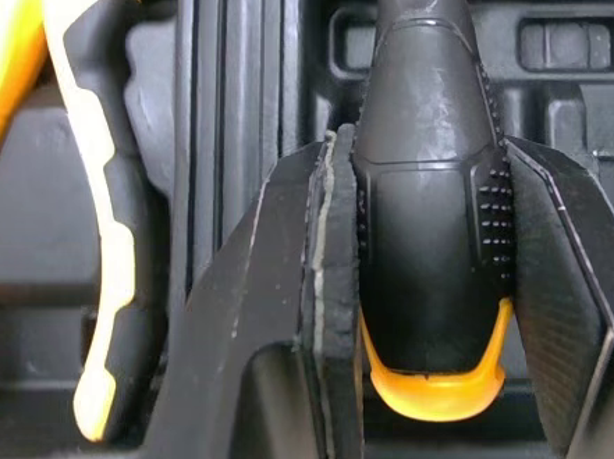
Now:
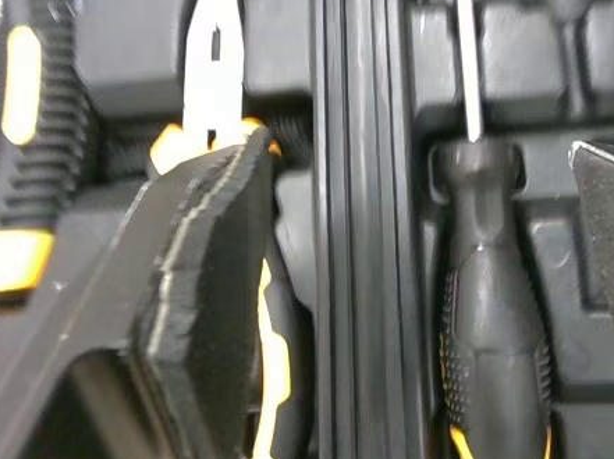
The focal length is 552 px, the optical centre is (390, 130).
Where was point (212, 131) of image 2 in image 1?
out of view
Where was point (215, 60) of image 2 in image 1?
out of view
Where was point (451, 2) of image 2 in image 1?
out of view
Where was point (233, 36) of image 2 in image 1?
out of view
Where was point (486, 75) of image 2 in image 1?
out of view
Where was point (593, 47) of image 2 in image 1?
out of view
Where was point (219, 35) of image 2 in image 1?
out of view
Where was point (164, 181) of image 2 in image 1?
on the gripper
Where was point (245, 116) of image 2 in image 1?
out of view
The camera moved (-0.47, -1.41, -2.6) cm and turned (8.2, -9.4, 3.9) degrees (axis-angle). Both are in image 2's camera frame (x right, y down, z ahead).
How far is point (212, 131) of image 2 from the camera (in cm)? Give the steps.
In image 1: out of view, so can't triangulate
Depth ~ 15.5 cm
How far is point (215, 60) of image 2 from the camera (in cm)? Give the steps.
In image 1: out of view, so can't triangulate
Depth ~ 16.0 cm
